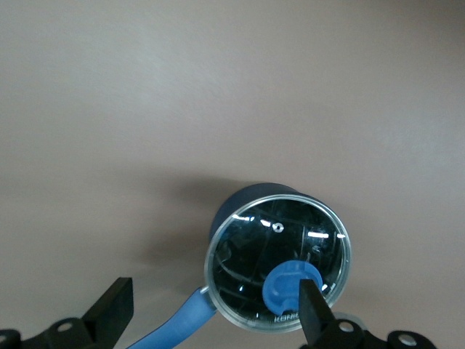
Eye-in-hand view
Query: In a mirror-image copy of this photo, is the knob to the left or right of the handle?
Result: left
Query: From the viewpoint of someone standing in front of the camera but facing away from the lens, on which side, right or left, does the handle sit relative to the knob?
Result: left
